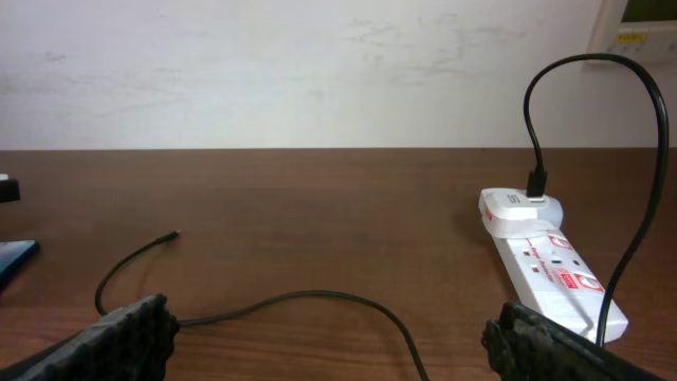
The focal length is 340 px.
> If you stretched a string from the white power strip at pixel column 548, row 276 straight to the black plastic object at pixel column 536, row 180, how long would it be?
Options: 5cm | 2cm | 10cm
10cm
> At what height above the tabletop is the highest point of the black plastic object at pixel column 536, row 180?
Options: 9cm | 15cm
9cm
